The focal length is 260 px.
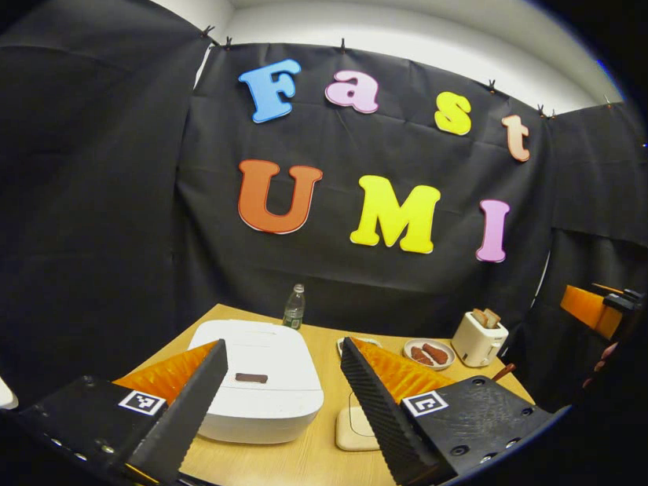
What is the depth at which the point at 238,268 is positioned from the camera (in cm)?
89.7

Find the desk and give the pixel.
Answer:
(295, 461)

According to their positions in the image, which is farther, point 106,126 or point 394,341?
point 394,341

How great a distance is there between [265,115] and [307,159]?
0.879 feet

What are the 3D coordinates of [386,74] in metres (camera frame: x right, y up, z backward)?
(0.297, 0.796, -0.810)

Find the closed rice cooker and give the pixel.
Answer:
(255, 386)

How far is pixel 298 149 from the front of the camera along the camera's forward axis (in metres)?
0.86

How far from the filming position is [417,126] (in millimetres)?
841

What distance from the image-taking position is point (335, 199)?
0.89 m

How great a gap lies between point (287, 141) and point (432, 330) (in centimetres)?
102.8

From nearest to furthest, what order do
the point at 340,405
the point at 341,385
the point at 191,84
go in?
the point at 340,405 < the point at 341,385 < the point at 191,84

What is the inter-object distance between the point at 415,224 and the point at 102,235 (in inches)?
42.51

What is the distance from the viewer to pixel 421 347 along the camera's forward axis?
2.357 ft

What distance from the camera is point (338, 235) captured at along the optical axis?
902mm

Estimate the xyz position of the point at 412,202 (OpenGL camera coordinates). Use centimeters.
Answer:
(33.9, 16.6, -89.6)

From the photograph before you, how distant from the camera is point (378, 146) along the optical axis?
86.2 centimetres

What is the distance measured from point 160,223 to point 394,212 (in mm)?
870

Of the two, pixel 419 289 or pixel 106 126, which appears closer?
pixel 106 126

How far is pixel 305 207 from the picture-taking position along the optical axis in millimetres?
889
